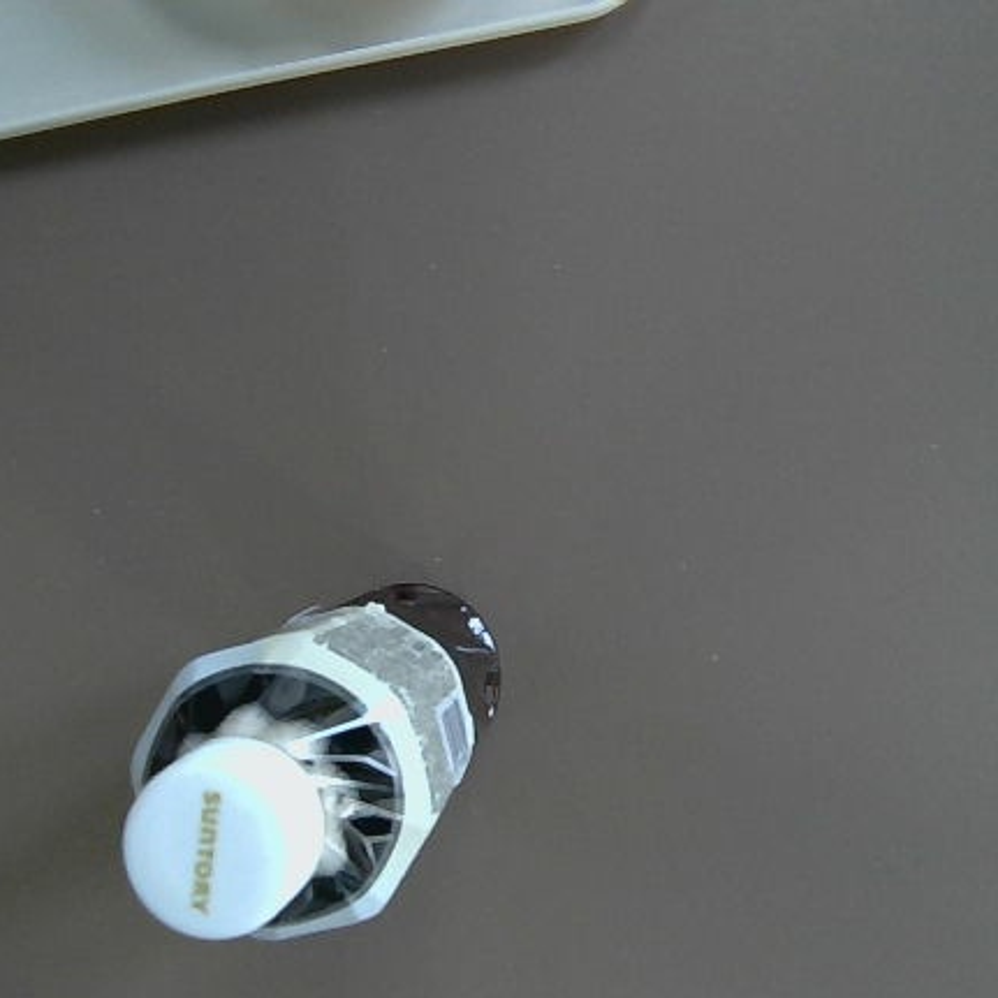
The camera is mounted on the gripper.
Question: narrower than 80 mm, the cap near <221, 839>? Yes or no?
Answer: Yes

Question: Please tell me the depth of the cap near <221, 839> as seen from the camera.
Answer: Approx. 18.4 cm

